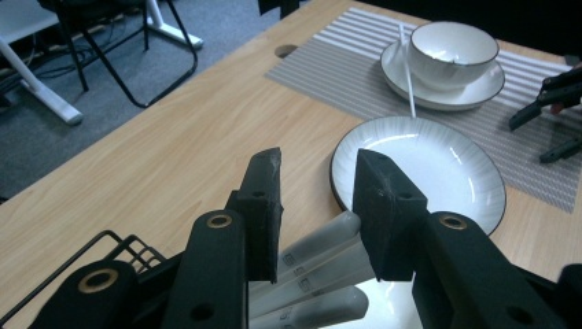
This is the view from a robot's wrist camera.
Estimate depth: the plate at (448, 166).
About 35.4 centimetres.
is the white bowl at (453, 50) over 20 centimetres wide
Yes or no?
No.
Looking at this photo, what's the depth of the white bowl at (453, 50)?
About 45.3 centimetres.
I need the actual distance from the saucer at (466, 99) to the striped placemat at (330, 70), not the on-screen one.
About 21.3 centimetres.
